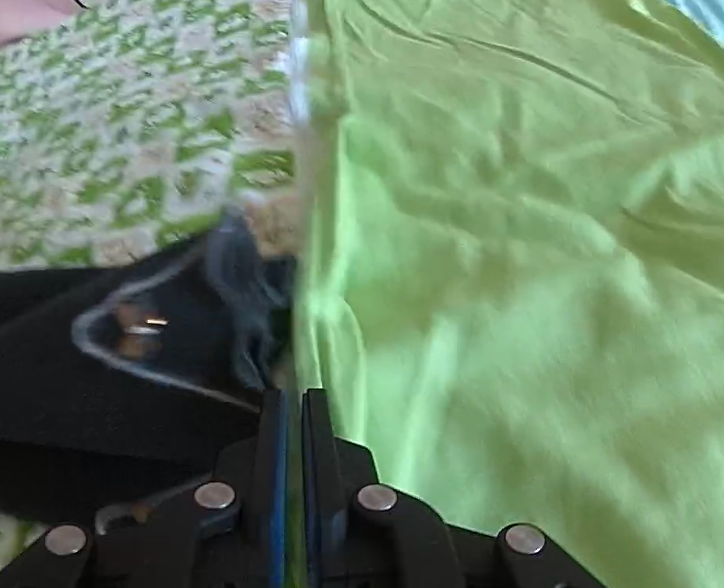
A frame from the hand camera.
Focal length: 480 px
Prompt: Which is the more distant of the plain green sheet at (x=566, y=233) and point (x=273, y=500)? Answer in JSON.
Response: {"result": "plain green sheet at (x=566, y=233)"}

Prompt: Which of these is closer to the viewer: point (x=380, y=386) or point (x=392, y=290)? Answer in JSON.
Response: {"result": "point (x=380, y=386)"}

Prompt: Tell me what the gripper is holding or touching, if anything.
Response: Nothing clearly held; its tips are by the green cloth's edge.

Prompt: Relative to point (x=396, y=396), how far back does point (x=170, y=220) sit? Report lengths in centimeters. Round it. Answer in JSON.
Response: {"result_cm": 9}

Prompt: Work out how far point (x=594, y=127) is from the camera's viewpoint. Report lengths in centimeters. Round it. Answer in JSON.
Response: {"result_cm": 22}

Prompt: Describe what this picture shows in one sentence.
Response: A gripper with two jaws points at the edge of a wrinkled lime-green cloth, with a black fabric item and a green, white and beige patterned cloth to the left.

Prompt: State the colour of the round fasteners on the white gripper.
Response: The gripper is black, not white; its round fasteners are silver.

